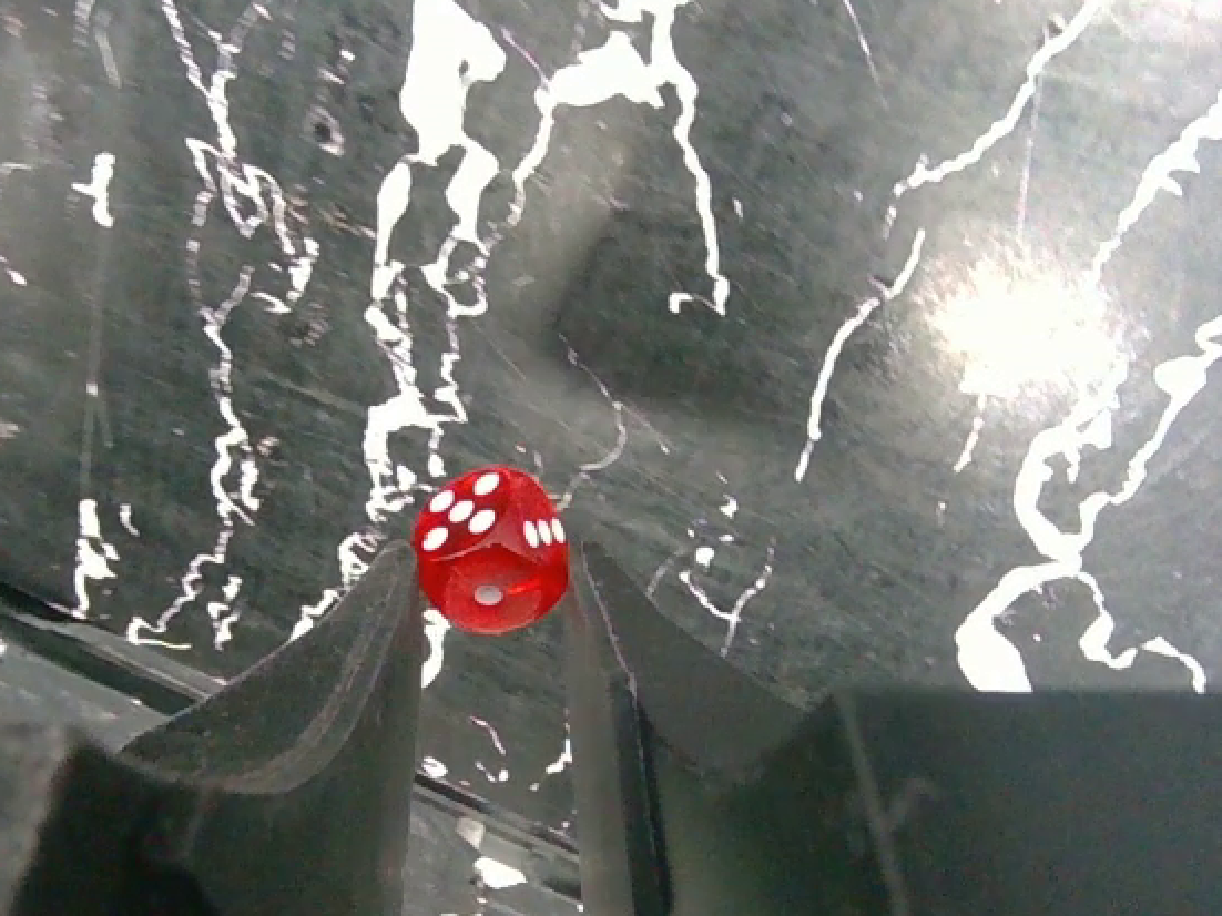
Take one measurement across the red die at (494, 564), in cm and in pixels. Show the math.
True size ≈ 2.4 cm
Endpoints: (464, 474), (515, 628)
Size in pixels = √((515 − 464)² + (628 − 474)²) = 162 px
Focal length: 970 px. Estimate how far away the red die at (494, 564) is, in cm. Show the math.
Depth = focal length × true size / size in pixels = 970 × 2.4 / 162 = 14.4 cm
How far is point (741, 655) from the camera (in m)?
0.219
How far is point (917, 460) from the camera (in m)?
0.186
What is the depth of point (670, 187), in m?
0.175
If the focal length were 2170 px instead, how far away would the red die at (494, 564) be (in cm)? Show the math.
Depth = focal length × true size / size in pixels = 2170 × 2.4 / 162 = 32.1 cm
